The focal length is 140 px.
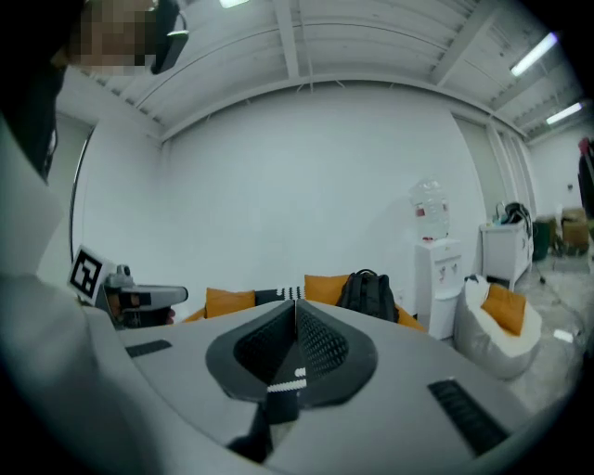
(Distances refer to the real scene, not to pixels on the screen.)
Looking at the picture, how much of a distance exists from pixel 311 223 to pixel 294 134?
0.81 metres

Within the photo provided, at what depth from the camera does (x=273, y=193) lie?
110.1cm

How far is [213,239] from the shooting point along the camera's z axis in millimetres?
1153

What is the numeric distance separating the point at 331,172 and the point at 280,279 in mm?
957

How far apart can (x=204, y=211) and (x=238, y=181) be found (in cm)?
43.1

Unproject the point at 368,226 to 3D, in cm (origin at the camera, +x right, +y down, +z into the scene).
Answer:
(54.8, -6.0, 102.7)

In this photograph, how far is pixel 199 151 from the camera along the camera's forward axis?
119.9 centimetres

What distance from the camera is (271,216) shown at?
1.10 meters

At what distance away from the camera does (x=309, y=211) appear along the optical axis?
3.506ft

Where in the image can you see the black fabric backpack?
[368,294]

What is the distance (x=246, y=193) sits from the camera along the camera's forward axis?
3.693 ft

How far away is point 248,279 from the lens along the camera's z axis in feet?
3.65

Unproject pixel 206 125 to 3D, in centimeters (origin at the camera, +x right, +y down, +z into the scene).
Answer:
(-104.9, -125.3, 119.8)

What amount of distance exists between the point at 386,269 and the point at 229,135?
189.6cm

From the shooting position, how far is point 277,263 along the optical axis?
1088 mm
